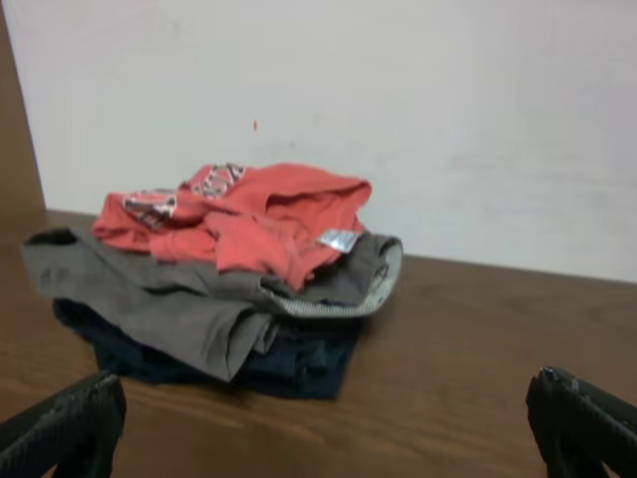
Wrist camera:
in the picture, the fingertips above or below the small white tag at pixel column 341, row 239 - Below.
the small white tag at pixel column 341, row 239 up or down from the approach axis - Down.
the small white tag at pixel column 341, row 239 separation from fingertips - 315 mm.
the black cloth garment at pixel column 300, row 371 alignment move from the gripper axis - Left: 22 mm, down: 174 mm.
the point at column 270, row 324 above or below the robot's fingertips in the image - Above.
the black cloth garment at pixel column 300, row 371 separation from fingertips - 260 mm.
